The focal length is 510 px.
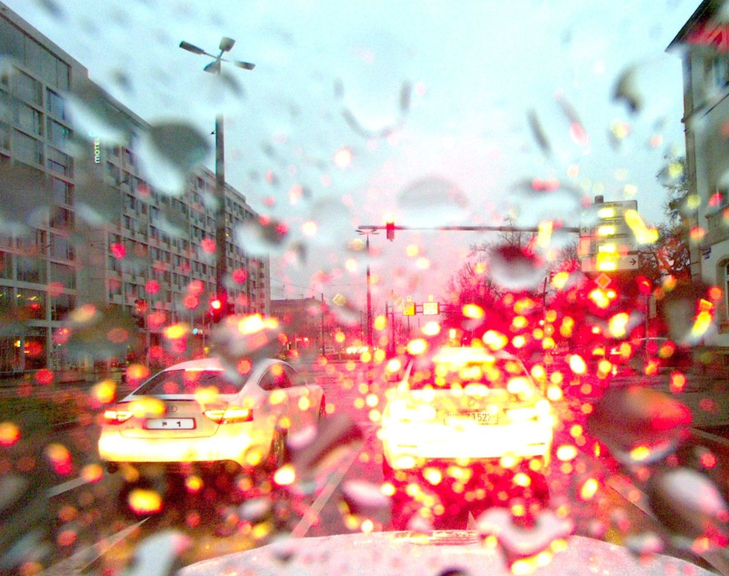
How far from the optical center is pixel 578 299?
15.8m

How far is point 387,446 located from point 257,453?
4.95 ft

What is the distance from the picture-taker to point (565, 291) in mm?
16001

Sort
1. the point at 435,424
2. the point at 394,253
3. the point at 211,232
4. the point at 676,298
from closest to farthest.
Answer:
the point at 435,424, the point at 676,298, the point at 211,232, the point at 394,253

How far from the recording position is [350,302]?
45409 mm

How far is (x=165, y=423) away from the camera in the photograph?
5355 mm

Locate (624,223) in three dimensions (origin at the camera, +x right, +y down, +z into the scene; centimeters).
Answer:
(829, -200, 1543)

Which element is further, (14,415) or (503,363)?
(14,415)

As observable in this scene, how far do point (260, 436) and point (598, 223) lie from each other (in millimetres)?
13816

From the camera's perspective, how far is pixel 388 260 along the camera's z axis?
69557 millimetres

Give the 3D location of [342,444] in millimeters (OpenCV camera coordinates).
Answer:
(-194, 1480, 4789)

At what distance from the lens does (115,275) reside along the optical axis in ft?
217

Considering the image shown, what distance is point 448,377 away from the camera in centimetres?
487

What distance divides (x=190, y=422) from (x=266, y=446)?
2.69 feet

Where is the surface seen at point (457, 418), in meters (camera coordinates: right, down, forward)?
(0.92, 1.25, 4.75)

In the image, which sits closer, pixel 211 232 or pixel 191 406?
pixel 191 406

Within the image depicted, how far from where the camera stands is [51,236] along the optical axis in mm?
59334

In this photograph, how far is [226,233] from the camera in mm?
19715

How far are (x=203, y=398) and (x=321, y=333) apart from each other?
145ft

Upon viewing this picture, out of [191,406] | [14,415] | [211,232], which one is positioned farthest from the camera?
[211,232]

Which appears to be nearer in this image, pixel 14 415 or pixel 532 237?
pixel 14 415

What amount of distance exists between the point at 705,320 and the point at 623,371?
25.7 feet

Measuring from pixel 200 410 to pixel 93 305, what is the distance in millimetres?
65246
